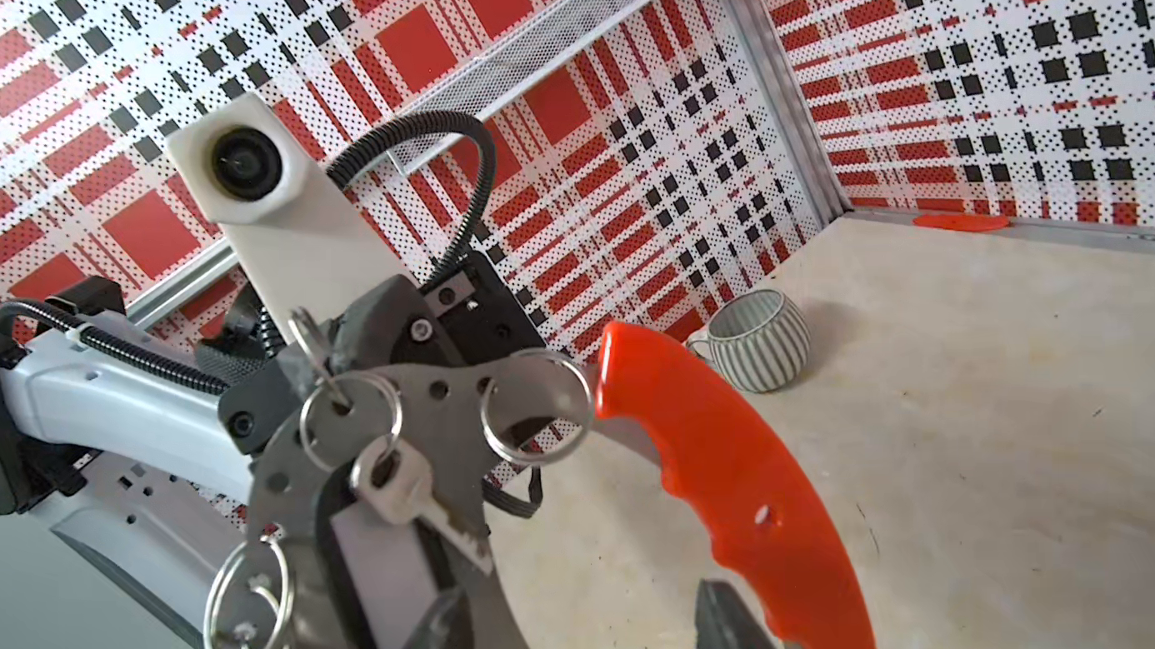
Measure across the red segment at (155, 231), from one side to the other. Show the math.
Real size ≈ 6.6 cm
Edges: (128, 254), (175, 215)
Size in pixels = √((175 - 128)² + (254 - 215)²) = 61 px
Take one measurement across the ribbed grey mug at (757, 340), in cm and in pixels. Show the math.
Real size ≈ 10.8 cm
Edges: (722, 307), (795, 377)
Size in pixels = √((795 - 722)² + (377 - 307)²) = 101 px
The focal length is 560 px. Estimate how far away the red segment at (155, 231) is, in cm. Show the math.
Depth = focal length · real size / size in pixels = 560 · 6.6 / 61 = 60.6 cm
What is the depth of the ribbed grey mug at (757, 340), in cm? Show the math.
Depth = focal length · real size / size in pixels = 560 · 10.8 / 101 = 59.9 cm
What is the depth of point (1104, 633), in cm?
29.7
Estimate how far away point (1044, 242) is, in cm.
54.4
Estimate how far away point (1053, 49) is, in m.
0.500
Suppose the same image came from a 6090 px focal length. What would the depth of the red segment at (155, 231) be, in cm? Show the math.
Depth = focal length · real size / size in pixels = 6090 · 6.6 / 61 = 658.9 cm
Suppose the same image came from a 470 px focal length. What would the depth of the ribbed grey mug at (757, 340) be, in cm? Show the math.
Depth = focal length · real size / size in pixels = 470 · 10.8 / 101 = 50.3 cm
